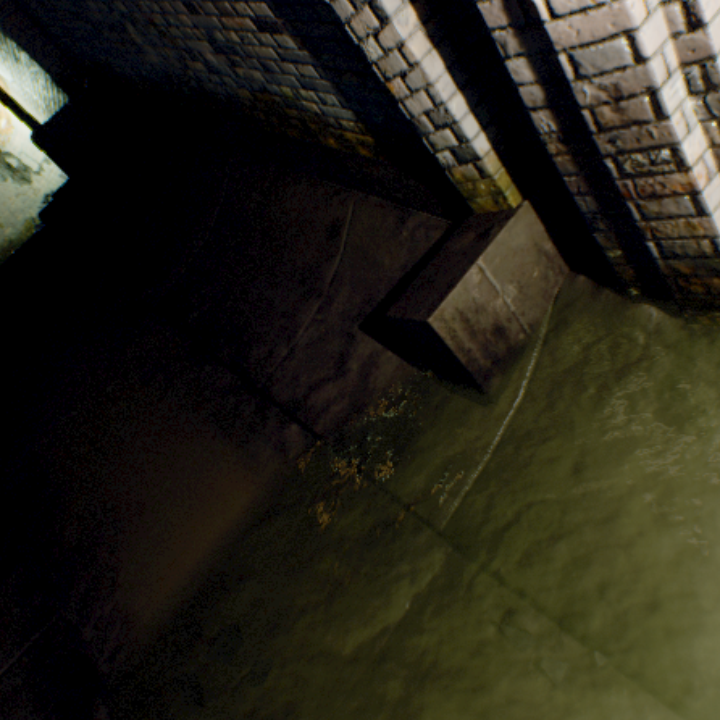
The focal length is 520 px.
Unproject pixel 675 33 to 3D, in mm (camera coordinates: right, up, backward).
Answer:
(778, 810, -1308)

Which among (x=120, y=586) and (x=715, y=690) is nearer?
(x=715, y=690)

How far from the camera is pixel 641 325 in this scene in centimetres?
211

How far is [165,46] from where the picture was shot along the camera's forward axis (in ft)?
12.1

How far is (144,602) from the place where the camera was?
2786 mm

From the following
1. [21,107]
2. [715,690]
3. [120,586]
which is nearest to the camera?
[715,690]

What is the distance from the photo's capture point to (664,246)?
1.74 m

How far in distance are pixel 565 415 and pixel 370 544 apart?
1.10m

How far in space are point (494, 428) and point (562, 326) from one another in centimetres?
56

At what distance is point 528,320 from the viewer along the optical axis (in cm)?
239

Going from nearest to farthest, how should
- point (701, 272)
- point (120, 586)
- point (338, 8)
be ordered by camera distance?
point (701, 272) < point (338, 8) < point (120, 586)

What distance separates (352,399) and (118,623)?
5.79ft

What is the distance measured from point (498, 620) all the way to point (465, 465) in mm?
663

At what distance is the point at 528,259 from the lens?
2.33m

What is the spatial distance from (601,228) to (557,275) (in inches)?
19.9

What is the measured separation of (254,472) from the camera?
2992mm

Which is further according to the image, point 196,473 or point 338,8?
point 196,473

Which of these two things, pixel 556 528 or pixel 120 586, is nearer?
pixel 556 528

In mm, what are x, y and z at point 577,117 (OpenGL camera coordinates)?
(668, 752, -1623)

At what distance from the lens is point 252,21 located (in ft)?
9.18

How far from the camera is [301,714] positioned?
7.44 ft

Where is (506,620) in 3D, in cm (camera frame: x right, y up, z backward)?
(56, -101, -205)

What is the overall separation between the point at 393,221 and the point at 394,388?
3.33ft
